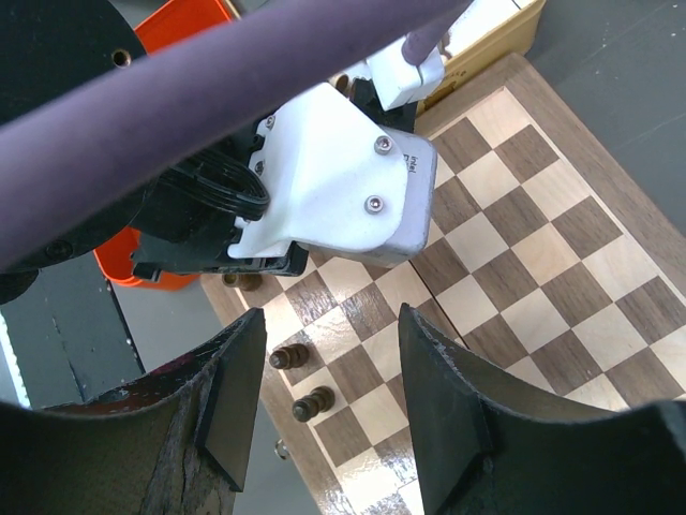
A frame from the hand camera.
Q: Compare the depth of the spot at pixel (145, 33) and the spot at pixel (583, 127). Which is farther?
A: The spot at pixel (145, 33).
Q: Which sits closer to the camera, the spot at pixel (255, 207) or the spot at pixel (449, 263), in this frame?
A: The spot at pixel (255, 207).
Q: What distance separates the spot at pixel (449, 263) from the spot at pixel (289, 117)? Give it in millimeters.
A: Approx. 169 mm.
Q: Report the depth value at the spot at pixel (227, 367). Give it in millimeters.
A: Approx. 94 mm.
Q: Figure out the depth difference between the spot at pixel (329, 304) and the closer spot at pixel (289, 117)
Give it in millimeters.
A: Approx. 152 mm.
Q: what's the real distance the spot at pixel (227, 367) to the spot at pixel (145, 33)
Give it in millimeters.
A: Approx. 351 mm.
